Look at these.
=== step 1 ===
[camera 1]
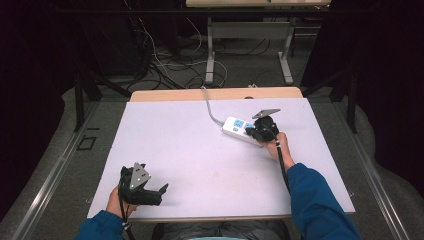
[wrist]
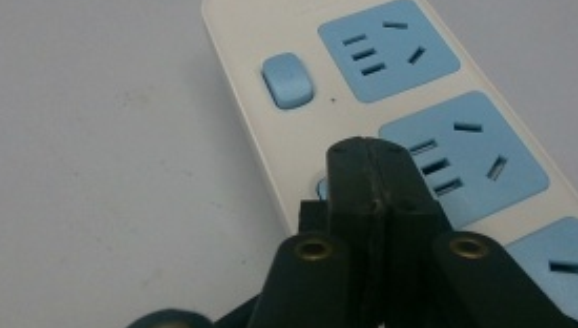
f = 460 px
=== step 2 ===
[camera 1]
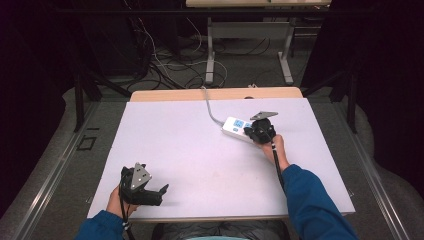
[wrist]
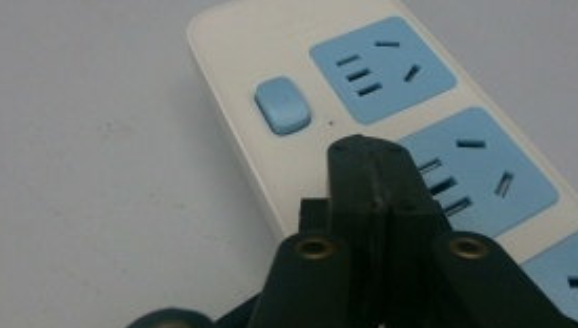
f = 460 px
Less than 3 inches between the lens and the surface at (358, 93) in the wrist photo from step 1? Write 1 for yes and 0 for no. 0
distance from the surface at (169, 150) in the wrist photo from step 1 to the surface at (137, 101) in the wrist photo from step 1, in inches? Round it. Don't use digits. One inch.
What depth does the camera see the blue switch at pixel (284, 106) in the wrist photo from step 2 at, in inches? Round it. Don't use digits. Five inches.
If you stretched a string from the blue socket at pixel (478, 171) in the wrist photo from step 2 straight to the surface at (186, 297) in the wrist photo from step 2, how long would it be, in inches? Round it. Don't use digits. Three inches.
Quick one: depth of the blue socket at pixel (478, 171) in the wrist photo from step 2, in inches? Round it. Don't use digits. Four inches.
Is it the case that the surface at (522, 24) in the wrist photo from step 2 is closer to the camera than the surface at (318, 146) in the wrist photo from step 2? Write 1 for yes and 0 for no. 0
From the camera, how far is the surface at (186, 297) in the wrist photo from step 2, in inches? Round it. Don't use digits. Five inches.
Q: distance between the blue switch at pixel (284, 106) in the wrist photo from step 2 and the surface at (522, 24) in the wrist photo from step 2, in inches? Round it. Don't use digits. Five inches.
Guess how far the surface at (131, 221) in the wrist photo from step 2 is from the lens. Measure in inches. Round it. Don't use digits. Six inches.
